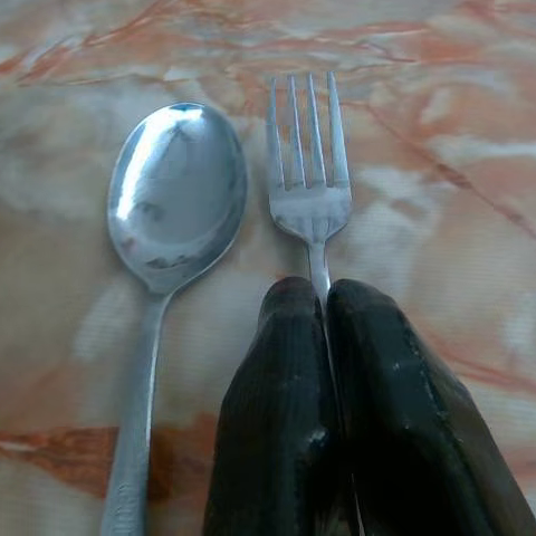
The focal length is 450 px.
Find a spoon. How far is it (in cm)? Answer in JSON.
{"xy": [178, 187], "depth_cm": 13.1}
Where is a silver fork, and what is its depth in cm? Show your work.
Location: (312, 212)
Endpoints: (269, 190), (349, 187)
Size in the image = √((349 - 269)² + (190 - 187)²) = 80 px
Physical size ≈ 2.4 cm
Depth = focal length × physical size / size in the image = 450 × 2.4 / 80 = 13.5 cm
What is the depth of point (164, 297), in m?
0.120
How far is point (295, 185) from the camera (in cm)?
13.8
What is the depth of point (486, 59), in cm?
17.3
